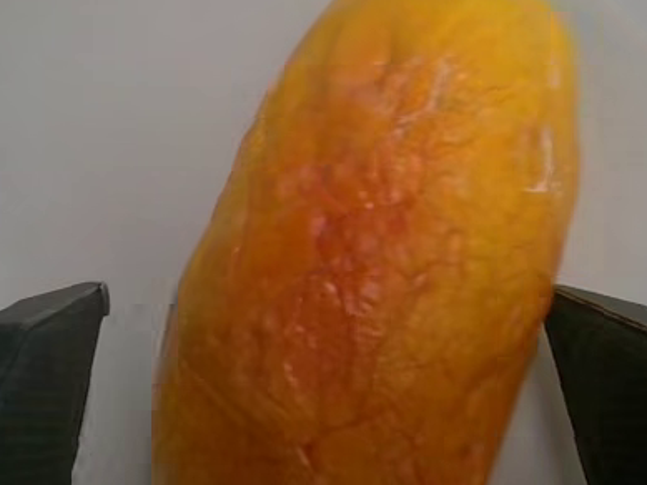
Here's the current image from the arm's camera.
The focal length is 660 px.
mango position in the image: (368, 301)
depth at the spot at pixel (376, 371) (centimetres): 6.9
